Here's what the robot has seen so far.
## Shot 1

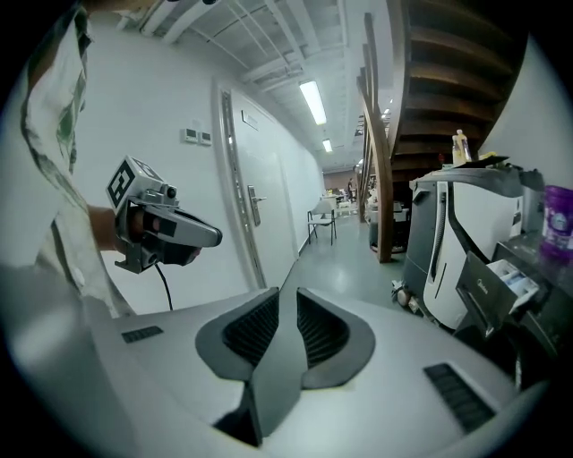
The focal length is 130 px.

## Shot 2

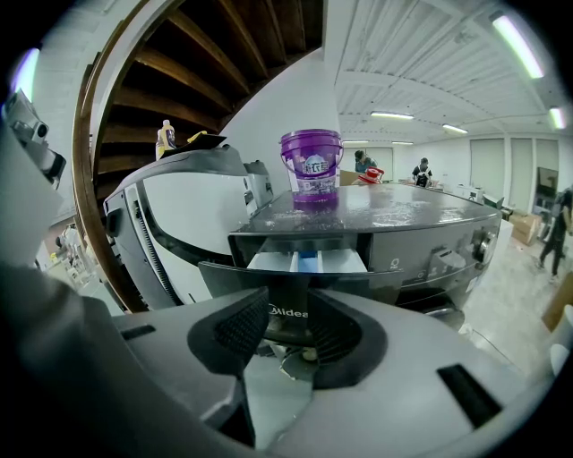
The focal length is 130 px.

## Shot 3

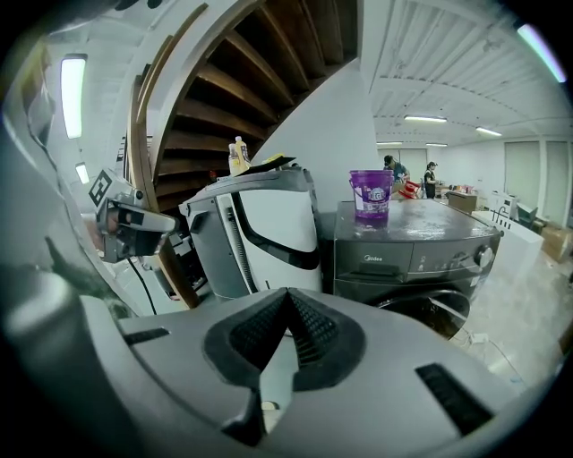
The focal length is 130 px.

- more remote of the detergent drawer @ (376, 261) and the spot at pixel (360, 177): spot at pixel (360, 177)
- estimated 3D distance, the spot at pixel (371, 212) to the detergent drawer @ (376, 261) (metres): 0.21
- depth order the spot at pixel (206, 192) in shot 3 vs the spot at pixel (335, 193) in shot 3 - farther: spot at pixel (335, 193) in shot 3
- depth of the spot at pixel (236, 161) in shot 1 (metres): 0.95
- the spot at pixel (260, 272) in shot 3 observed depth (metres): 0.61
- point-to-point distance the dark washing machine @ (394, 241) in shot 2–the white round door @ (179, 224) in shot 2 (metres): 0.51
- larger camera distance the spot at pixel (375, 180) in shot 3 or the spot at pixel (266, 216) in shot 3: spot at pixel (266, 216) in shot 3
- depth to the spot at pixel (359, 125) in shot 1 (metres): 2.64
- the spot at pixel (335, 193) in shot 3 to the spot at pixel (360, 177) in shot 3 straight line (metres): 1.27
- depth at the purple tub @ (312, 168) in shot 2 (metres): 0.30
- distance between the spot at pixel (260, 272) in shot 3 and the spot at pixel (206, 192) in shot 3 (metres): 0.46
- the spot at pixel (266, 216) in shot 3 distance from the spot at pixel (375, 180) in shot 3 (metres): 0.42
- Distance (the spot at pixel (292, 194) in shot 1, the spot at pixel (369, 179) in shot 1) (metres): 1.43
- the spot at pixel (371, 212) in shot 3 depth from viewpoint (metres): 0.46
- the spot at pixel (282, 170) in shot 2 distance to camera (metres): 1.49
